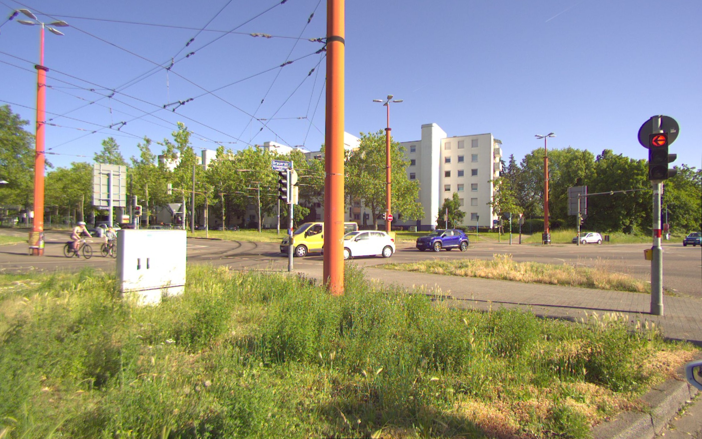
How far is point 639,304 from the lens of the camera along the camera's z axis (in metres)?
7.15

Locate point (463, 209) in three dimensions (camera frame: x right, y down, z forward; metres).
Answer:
(18.07, -2.03, 59.43)

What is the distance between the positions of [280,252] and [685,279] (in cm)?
1791

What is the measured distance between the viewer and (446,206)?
60279 mm

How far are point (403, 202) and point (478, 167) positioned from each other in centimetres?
2204

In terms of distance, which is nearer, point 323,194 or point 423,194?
point 323,194

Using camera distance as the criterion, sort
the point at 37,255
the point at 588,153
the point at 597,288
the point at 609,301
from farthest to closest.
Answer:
the point at 588,153, the point at 37,255, the point at 597,288, the point at 609,301

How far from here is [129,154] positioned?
5012 centimetres

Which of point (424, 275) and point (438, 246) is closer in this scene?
point (424, 275)

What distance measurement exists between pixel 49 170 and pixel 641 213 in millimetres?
111062

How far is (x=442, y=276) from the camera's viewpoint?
35.7ft

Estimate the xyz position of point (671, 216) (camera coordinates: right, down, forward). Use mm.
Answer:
(53225, -857, 60251)

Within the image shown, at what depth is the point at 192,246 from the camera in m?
27.8

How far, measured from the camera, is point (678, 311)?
6.42m

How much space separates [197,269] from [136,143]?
165 feet

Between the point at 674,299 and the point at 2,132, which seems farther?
the point at 2,132

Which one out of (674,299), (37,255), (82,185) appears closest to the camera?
(674,299)

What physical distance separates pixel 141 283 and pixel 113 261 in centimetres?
61

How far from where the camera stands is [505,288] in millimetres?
8723

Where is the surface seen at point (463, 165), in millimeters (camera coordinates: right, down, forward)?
(21914, -10806, 71539)

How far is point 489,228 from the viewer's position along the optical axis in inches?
2544

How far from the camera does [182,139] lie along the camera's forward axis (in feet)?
151

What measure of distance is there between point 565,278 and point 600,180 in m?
58.1
